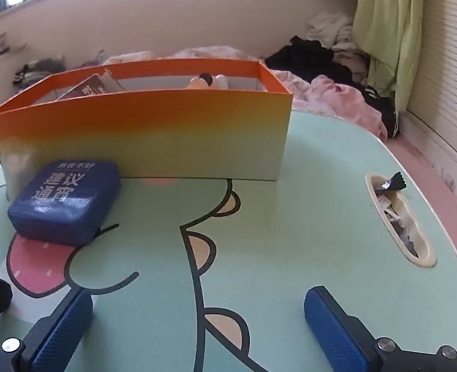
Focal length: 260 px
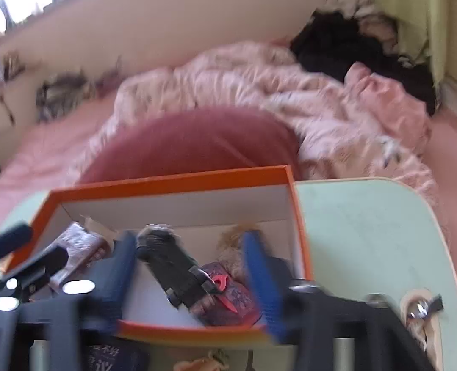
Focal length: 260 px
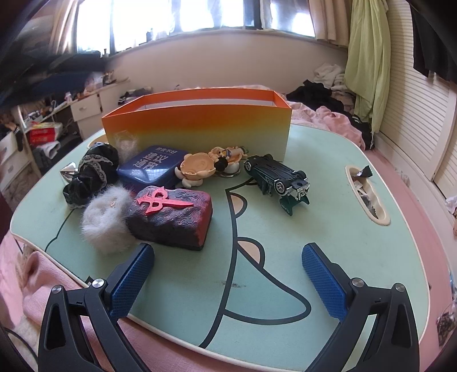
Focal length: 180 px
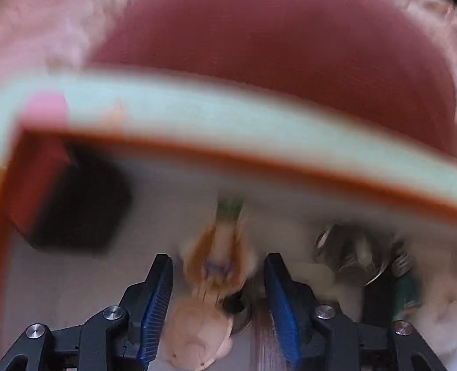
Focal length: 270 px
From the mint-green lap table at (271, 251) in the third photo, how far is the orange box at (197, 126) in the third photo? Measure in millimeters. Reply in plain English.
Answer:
Measured point to point, the mint-green lap table at (271, 251) in the third photo and the orange box at (197, 126) in the third photo are 163 mm apart.
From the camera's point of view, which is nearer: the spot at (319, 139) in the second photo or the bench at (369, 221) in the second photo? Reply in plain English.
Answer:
Depth-wise, of the spot at (319, 139) in the second photo and the bench at (369, 221) in the second photo, the nearer is the bench at (369, 221) in the second photo.
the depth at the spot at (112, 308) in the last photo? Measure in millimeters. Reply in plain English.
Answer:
The range from the camera to the spot at (112, 308) in the last photo is 74 mm.
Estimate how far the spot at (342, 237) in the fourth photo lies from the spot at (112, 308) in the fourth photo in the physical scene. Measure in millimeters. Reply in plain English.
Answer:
The actual distance between the spot at (112, 308) in the fourth photo and the spot at (342, 237) in the fourth photo is close to 109 mm.
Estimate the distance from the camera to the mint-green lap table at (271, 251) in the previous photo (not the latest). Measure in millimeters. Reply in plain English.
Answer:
The photo places the mint-green lap table at (271, 251) in the previous photo (not the latest) at a depth of 124 mm.
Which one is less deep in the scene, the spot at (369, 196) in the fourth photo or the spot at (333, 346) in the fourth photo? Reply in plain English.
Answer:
Comparing the spot at (369, 196) in the fourth photo and the spot at (333, 346) in the fourth photo, the smaller distance from the camera belongs to the spot at (333, 346) in the fourth photo.
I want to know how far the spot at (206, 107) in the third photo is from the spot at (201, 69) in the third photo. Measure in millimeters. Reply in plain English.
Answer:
From the spot at (206, 107) in the third photo to the spot at (201, 69) in the third photo it is 1344 mm.
